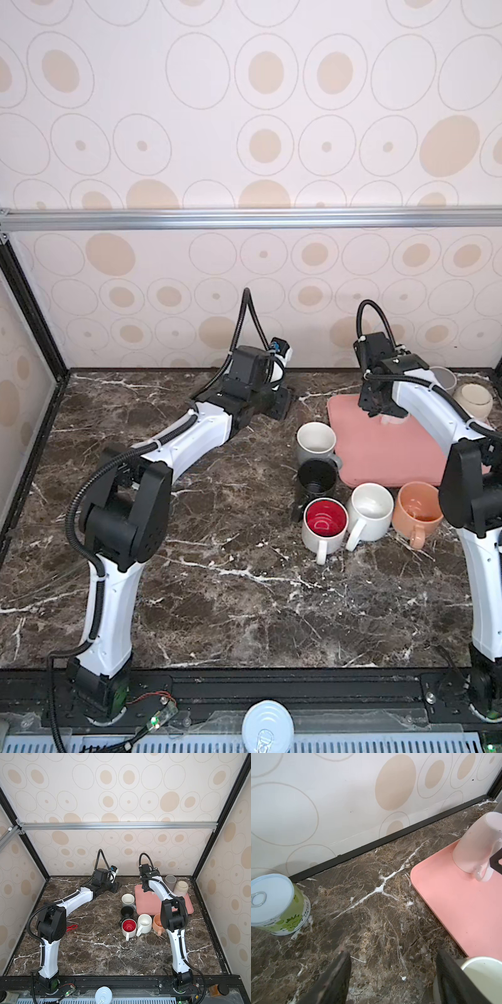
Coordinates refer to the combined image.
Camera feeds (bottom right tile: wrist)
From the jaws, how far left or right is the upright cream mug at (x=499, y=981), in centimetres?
Roughly 12.2 cm right for the upright cream mug at (x=499, y=981).
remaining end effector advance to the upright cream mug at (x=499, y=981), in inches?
1.3 in or so.
